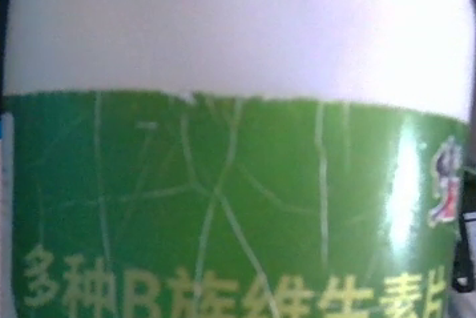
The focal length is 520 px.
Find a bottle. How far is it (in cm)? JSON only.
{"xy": [238, 75], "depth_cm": 4.5}
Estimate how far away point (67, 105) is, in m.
0.049
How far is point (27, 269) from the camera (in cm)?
5.2
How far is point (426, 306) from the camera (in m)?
0.052
